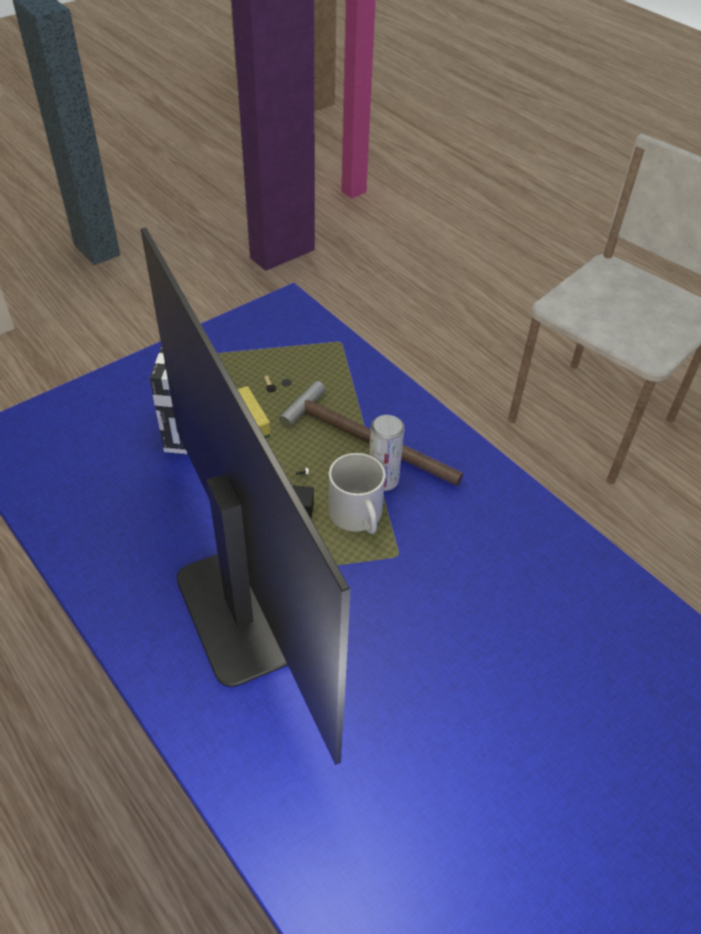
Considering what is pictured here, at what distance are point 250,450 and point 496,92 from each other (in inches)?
163.09

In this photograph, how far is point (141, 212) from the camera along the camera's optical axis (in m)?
3.552

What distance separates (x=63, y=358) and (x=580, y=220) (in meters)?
2.219

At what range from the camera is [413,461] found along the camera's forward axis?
4.680 ft

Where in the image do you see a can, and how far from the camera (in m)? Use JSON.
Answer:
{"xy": [387, 446], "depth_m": 1.316}

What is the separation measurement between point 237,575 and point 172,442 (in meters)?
0.394

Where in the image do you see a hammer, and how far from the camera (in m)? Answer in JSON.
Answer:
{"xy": [360, 431], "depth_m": 1.461}

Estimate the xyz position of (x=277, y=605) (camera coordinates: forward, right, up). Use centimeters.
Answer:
(100.7, -8.7, -16.6)

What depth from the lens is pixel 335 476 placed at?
134.6cm

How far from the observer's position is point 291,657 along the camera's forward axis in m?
1.032

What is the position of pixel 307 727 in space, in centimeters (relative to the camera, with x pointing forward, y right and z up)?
(112.4, -5.8, -35.0)

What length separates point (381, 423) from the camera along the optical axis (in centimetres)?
132.0

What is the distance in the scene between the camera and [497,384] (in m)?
2.902

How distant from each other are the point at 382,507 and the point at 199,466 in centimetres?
31.7

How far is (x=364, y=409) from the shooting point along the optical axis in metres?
1.532

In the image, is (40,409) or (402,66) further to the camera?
(402,66)

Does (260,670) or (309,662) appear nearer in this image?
(309,662)

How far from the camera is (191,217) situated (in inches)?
139.38

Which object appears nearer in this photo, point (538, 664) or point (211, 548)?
point (538, 664)
